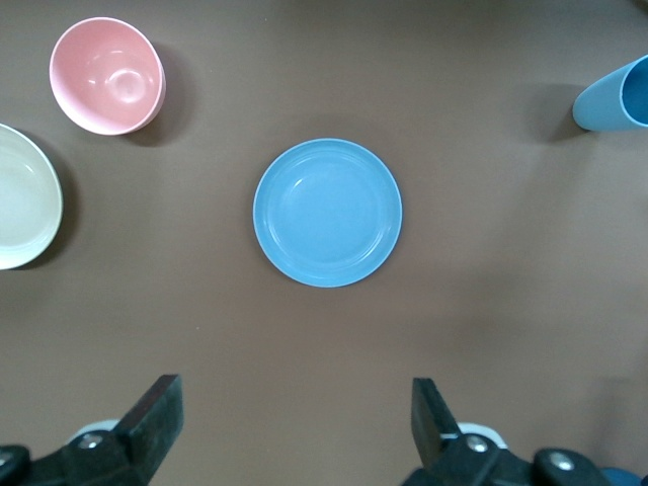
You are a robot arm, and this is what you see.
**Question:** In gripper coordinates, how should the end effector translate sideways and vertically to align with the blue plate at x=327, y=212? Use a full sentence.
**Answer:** It's 0.016 meters to the right and 0.060 meters up in the gripper's frame.

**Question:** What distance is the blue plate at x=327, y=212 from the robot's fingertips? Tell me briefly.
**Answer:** 0.394 meters.

